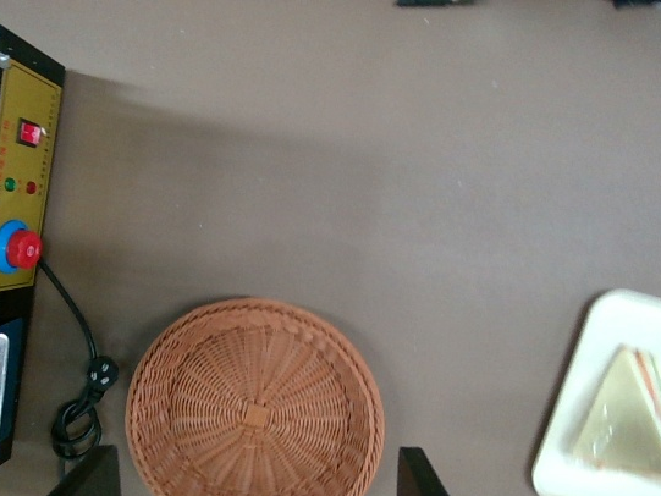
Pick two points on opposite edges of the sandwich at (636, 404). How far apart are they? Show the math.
Real size ≈ 14.4 cm
Edge pixels: (627, 470), (645, 351)
Size in the image = sqrt((645 - 627)^2 + (470 - 351)^2) = 120 px
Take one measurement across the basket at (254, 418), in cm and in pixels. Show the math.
Real size ≈ 28.9 cm
Edge pixels: (128, 396), (381, 447)
Size in the image = sqrt((381 - 128)^2 + (447 - 396)^2) = 258 px
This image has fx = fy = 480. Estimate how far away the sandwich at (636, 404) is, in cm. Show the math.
Distance from the camera = focal length * real size / size in the image = 480 * 14.4 / 120 = 57.6 cm
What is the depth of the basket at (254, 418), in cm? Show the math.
Distance from the camera = focal length * real size / size in the image = 480 * 28.9 / 258 = 53.8 cm
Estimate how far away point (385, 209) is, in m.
0.544
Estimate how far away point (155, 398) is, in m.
0.558
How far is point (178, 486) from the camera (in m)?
0.566
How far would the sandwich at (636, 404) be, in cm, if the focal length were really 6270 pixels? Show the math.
Distance from the camera = focal length * real size / size in the image = 6270 * 14.4 / 120 = 752.4 cm
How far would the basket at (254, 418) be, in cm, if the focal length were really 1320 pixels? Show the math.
Distance from the camera = focal length * real size / size in the image = 1320 * 28.9 / 258 = 147.9 cm
